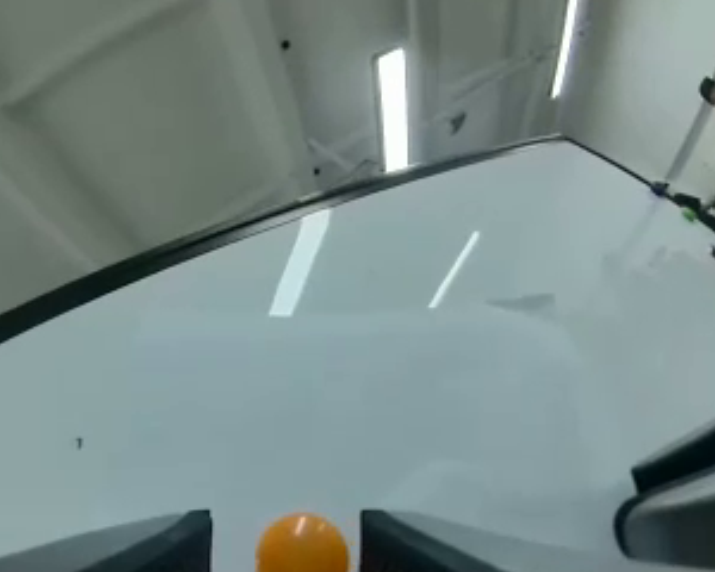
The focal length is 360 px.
* **round orange magnet (x, y):** x=303, y=566
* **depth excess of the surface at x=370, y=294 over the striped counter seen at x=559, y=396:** striped counter not found
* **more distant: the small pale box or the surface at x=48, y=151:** small pale box not visible
